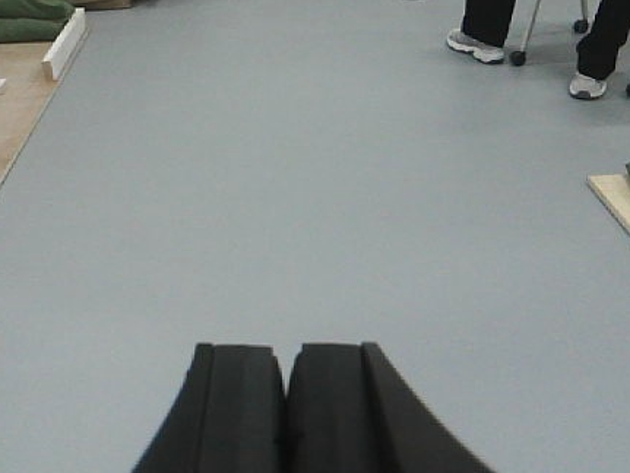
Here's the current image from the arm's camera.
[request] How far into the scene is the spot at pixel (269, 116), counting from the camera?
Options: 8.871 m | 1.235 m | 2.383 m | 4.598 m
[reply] 2.383 m
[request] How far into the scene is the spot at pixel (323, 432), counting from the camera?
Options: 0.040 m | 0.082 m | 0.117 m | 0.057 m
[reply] 0.117 m
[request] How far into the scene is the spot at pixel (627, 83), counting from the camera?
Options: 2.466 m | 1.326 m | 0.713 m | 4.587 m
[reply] 2.466 m
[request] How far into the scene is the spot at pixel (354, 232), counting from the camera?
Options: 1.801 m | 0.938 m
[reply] 1.801 m
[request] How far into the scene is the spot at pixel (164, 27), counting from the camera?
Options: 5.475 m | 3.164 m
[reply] 3.164 m
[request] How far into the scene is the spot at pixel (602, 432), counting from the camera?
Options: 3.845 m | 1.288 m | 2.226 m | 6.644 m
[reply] 1.288 m
